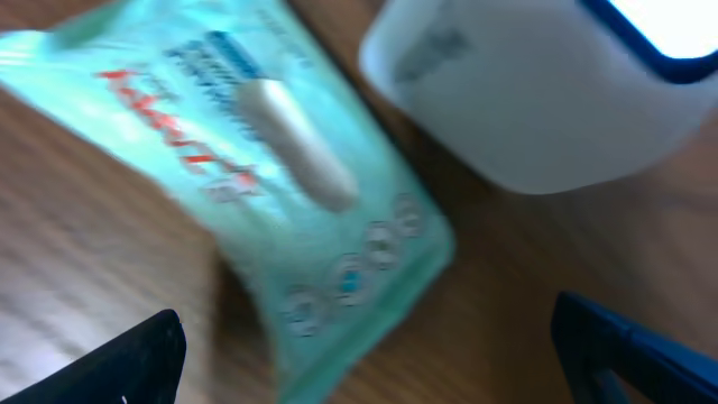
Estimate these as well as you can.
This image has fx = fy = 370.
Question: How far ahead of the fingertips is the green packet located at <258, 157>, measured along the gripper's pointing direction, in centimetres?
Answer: The green packet located at <258, 157>: 4.8 cm.

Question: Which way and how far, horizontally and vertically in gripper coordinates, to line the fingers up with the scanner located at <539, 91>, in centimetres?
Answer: To center the scanner located at <539, 91> on the tool axis, the gripper moves 4.9 cm to the right and 5.7 cm up.

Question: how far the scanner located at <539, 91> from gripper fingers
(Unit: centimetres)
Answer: Close to 8.1 cm.

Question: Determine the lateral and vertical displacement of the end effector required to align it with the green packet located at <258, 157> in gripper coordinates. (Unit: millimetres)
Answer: Move 33 mm to the left and 33 mm up.

